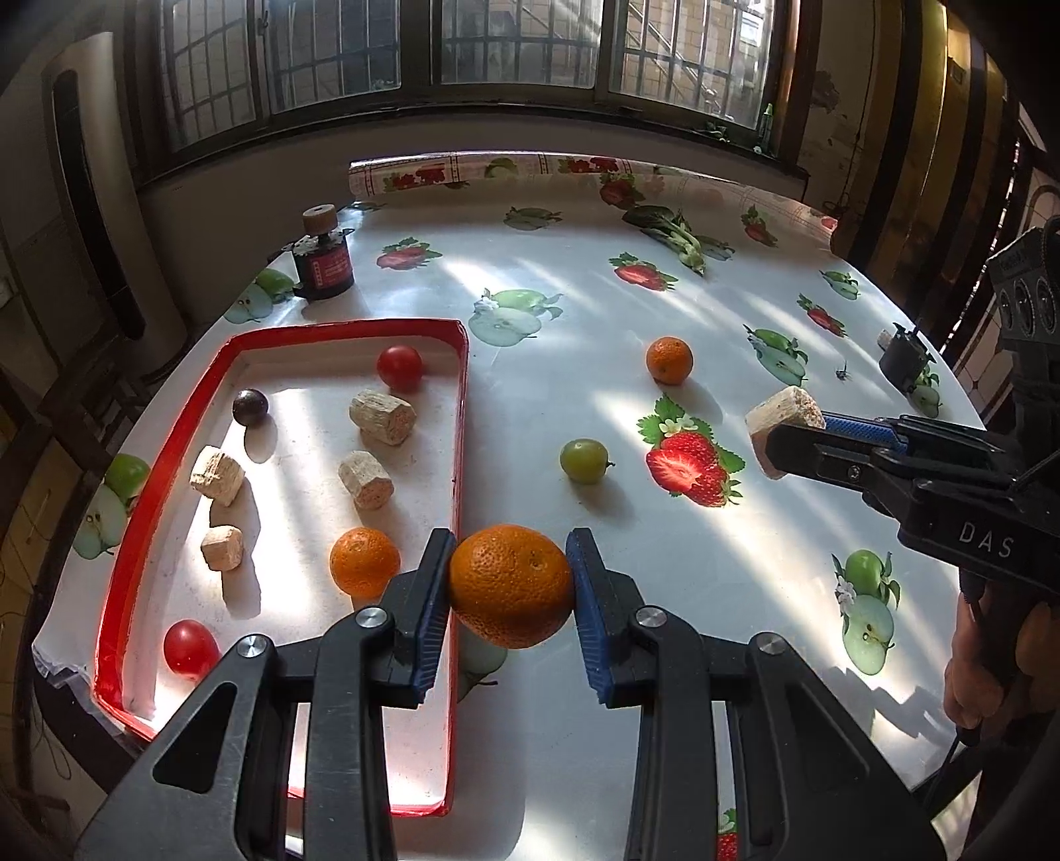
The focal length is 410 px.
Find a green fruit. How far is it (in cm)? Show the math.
Location: (583, 458)
Opposite edges: (567, 443), (601, 477)
Apparent span = sqrt((601 - 567)^2 + (477 - 443)^2) = 48 px
Physical span: about 2.8 cm
Distance from the camera = focal length * physical span / apparent span = 410 * 2.8 / 48 = 23.9 cm
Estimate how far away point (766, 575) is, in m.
0.197
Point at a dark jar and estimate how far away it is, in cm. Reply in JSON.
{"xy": [322, 255], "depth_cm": 33.7}
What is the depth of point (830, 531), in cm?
21.3
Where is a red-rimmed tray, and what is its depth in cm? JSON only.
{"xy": [296, 506], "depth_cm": 21.6}
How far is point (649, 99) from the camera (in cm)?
96.6
